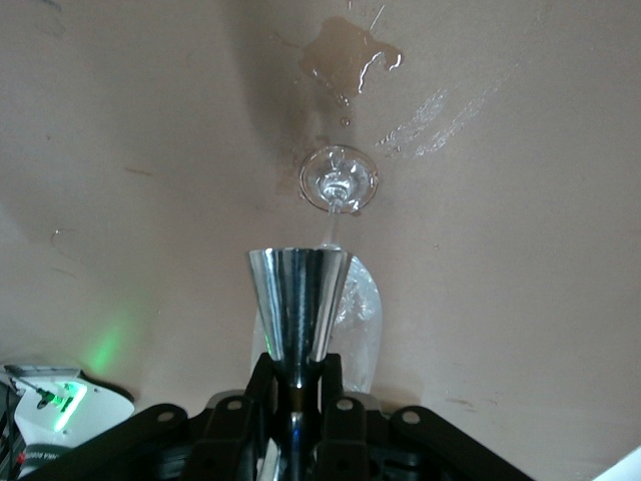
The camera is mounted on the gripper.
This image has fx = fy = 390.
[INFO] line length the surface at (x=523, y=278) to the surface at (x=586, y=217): 9cm
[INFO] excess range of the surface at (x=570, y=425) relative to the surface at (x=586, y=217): 29cm
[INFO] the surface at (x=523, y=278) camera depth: 40cm
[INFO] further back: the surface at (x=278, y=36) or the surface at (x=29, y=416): the surface at (x=29, y=416)
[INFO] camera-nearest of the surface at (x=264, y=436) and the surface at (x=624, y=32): the surface at (x=264, y=436)
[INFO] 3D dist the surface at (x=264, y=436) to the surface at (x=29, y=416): 79cm
